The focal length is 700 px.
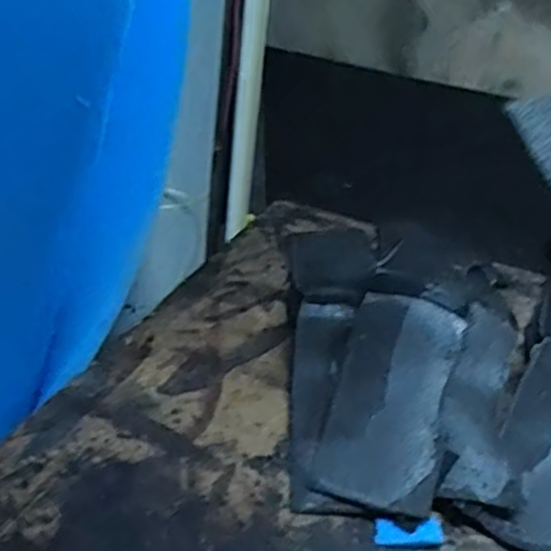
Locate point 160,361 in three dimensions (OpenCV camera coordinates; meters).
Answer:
(-0.099, 0.075, 0.605)

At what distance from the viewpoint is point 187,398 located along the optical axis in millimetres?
571

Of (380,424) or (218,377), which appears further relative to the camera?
(218,377)

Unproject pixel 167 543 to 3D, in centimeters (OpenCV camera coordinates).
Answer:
(-7.2, 17.8, 46.0)

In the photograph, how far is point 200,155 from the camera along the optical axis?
673 millimetres

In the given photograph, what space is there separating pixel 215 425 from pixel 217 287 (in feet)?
0.585

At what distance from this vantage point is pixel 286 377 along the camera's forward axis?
584 mm

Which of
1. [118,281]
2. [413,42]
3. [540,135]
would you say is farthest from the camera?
[413,42]

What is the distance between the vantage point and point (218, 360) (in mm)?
608

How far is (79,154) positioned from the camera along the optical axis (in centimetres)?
52.3

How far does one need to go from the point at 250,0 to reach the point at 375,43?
0.141 metres

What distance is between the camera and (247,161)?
764 millimetres

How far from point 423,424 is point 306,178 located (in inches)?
15.52

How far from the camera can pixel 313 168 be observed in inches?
32.09

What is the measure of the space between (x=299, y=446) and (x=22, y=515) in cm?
20.0

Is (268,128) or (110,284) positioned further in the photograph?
(268,128)

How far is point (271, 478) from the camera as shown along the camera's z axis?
0.505 metres

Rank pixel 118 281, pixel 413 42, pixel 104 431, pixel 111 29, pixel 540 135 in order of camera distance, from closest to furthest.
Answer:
pixel 540 135, pixel 111 29, pixel 104 431, pixel 118 281, pixel 413 42

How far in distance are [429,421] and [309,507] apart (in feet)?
0.353

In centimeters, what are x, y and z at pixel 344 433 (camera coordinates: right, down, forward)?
(5.1, 11.7, 51.6)

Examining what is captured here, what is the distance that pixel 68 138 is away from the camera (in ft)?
1.683

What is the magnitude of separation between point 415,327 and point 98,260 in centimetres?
27.1

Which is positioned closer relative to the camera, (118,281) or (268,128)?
(118,281)
